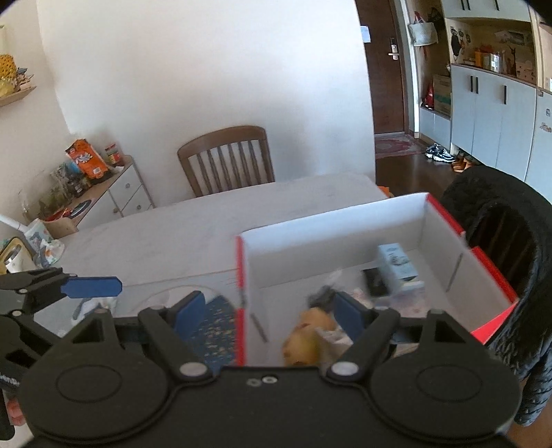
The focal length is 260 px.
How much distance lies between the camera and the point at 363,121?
117.9cm

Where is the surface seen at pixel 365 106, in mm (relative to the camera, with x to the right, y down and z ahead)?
(483, -662, 1128)

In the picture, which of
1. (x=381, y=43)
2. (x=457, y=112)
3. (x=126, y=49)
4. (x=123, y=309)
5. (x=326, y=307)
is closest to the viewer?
(x=326, y=307)

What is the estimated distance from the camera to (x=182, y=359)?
0.198 ft

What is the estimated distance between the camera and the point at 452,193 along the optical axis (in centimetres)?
58.1

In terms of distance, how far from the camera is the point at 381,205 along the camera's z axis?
332 millimetres

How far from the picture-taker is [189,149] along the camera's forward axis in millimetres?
1183

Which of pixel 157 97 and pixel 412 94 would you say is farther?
pixel 412 94

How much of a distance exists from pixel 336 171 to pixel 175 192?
92.0cm

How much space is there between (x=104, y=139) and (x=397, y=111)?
3.028 meters

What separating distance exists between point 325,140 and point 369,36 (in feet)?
6.616

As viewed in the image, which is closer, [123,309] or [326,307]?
[326,307]

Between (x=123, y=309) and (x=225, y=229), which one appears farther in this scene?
(x=225, y=229)

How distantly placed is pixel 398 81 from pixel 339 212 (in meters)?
3.051

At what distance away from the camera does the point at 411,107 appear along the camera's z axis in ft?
7.936

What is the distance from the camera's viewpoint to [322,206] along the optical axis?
544 mm

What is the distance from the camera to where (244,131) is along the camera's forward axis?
114.0cm

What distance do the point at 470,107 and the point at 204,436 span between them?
250.9 cm

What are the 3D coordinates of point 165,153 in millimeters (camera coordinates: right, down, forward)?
(-566, -445, 1248)

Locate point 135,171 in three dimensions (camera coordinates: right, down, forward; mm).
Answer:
(-759, -364, 1267)

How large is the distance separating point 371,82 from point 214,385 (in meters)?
3.159

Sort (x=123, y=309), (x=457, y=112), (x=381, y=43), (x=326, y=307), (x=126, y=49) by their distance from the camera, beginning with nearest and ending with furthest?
(x=326, y=307), (x=123, y=309), (x=126, y=49), (x=457, y=112), (x=381, y=43)

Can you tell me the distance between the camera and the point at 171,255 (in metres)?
0.525
